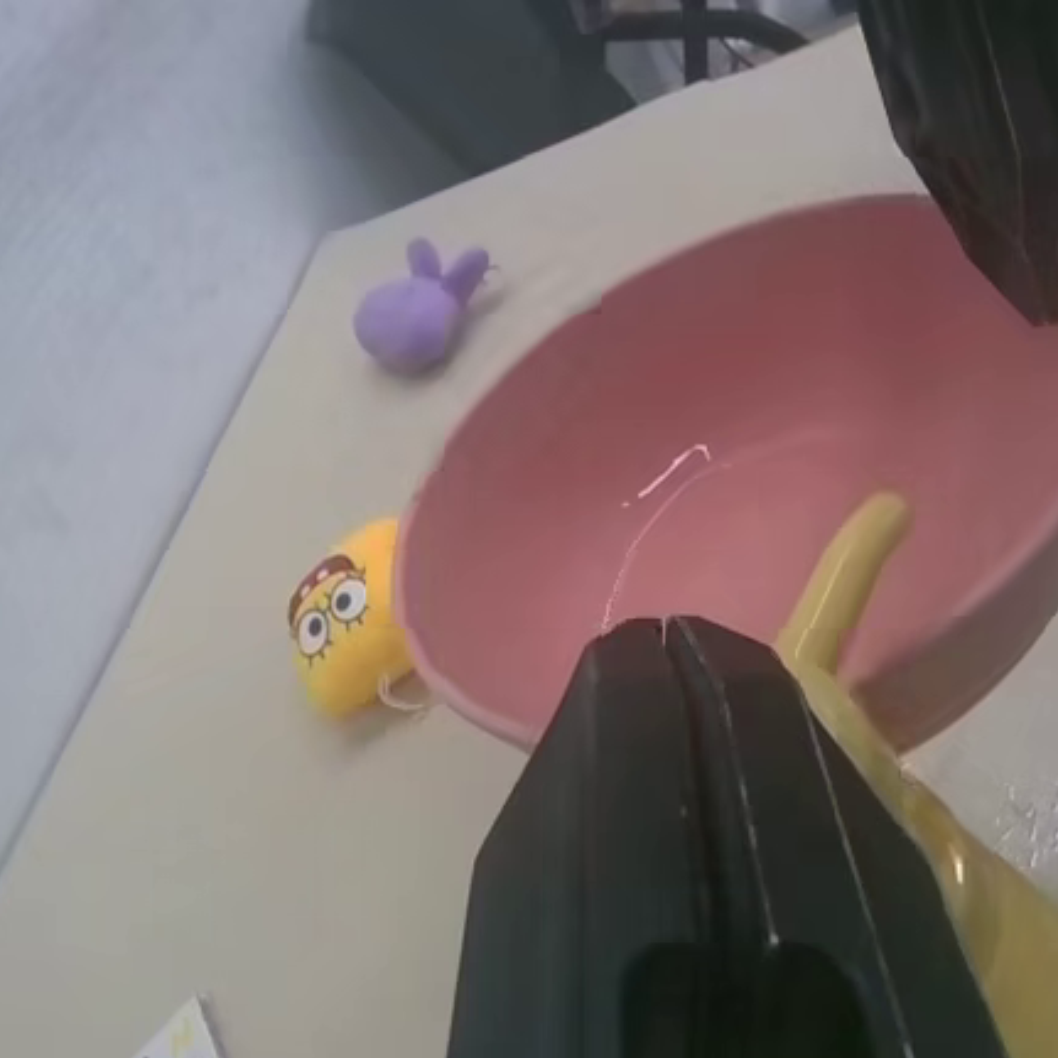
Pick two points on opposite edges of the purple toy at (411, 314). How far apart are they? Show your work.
Actual size ≈ 8.1 cm
Edges: (385, 367), (438, 259)
Apparent size = √((438 - 385)² + (367 - 259)²) = 120 px
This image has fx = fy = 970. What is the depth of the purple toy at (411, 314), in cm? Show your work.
Depth = focal length × actual size / apparent size = 970 × 8.1 / 120 = 65.5 cm
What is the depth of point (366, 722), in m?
0.454
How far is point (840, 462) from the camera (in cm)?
20.3
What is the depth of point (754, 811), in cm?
6.4
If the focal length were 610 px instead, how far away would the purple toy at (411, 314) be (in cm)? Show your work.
Depth = focal length × actual size / apparent size = 610 × 8.1 / 120 = 41.2 cm
